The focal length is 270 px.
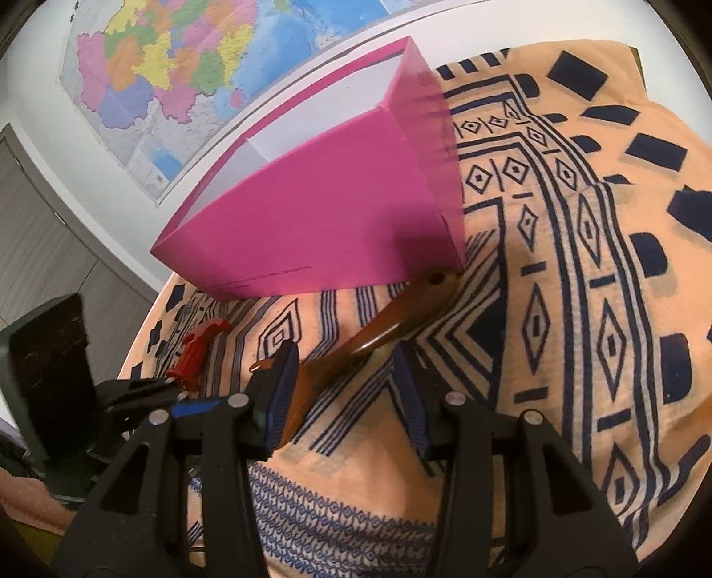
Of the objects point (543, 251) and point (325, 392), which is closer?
point (543, 251)

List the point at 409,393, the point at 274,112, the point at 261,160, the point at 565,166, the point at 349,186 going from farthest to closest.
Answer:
1. the point at 261,160
2. the point at 274,112
3. the point at 565,166
4. the point at 349,186
5. the point at 409,393

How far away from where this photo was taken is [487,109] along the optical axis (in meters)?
0.24

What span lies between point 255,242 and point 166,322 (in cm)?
33.0

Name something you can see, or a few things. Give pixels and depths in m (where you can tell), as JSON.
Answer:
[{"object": "patterned orange cloth", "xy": [579, 267], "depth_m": 0.104}, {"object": "map", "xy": [187, 76], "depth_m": 0.321}, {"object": "grey door", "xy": [49, 249]}]

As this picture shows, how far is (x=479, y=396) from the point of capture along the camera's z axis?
0.339ft

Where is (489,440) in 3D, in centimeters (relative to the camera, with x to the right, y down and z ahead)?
(3.9, 4.3, 5.6)

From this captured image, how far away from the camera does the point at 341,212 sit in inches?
5.25

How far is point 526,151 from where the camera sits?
0.18 m

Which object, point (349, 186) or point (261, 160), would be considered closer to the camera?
point (349, 186)

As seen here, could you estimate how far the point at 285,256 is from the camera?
0.18 meters

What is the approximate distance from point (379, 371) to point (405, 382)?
4.7 centimetres

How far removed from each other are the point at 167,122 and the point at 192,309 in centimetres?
41.3

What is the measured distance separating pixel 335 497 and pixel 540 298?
14.3 centimetres

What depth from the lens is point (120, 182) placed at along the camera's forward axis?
0.63 meters

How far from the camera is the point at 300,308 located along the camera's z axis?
8.41 inches

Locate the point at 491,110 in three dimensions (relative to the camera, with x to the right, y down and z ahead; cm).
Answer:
(16.9, -19.4, 23.8)

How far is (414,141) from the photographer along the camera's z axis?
0.10 m
